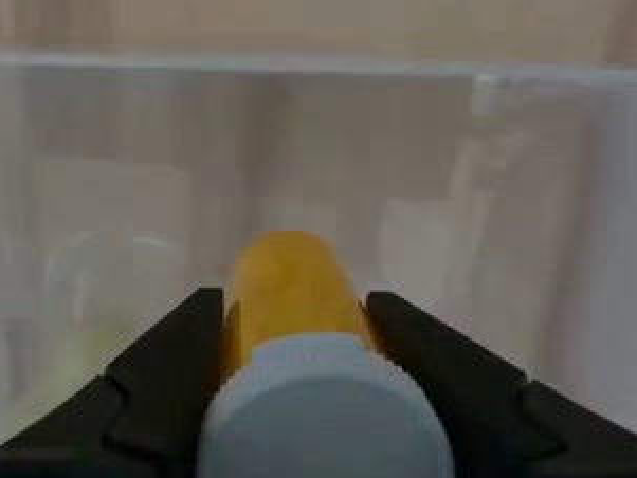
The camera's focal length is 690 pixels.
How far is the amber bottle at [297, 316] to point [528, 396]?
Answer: ~2.7 centimetres
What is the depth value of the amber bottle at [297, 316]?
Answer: ~8.3 centimetres
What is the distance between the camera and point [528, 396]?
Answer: ~7.4 centimetres
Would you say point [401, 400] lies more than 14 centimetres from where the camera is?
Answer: nope
